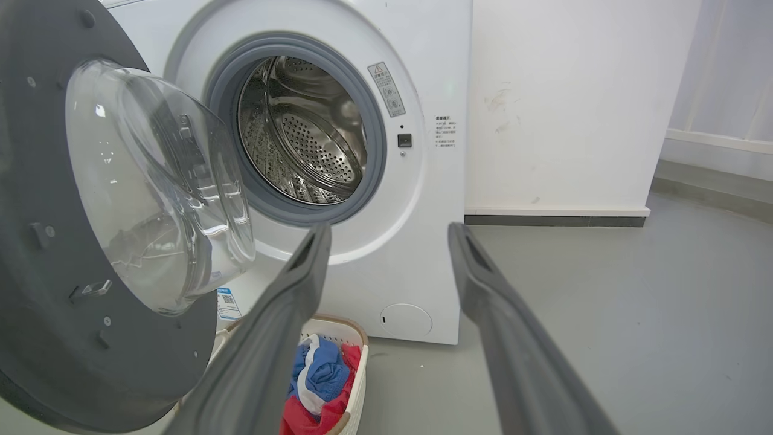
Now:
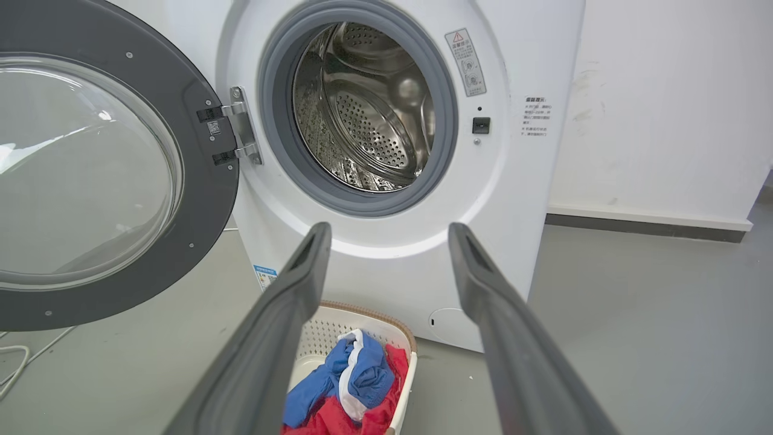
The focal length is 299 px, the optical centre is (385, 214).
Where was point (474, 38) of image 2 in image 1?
[391, 70]
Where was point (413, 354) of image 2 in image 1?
[364, 347]
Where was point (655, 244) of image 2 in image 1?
[574, 235]
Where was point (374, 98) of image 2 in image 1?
[317, 119]
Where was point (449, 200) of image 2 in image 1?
[384, 207]
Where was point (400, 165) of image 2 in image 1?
[348, 180]
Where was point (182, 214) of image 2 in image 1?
hidden
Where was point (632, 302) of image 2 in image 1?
[556, 286]
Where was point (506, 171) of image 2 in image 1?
[429, 178]
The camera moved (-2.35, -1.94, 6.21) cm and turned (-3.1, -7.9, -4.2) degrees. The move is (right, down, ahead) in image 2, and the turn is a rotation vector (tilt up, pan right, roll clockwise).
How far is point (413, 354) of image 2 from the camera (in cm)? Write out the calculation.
In image 1: (364, 347)
Lens distortion: small
Corrected for the turn = (364, 347) rotated by (3.1, 7.9, 4.2) degrees = (396, 327)
Shift in y = 327 − 354 = -27 px
Pixels from centre = 327 − 214 = 113 px
Depth = (focal length × move down − pixels from centre × move ahead) ÷ shift = (299 × (-1.94) − 113 × 6.21) ÷ (-27) = (-580.06 − 701.73) ÷ (-27) = -1281.79 ÷ (-27) = 47.5 cm
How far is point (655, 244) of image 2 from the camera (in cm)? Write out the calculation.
In image 1: (574, 235)
Lens distortion: too large to triangulate
Depth ≈ 89.2 cm
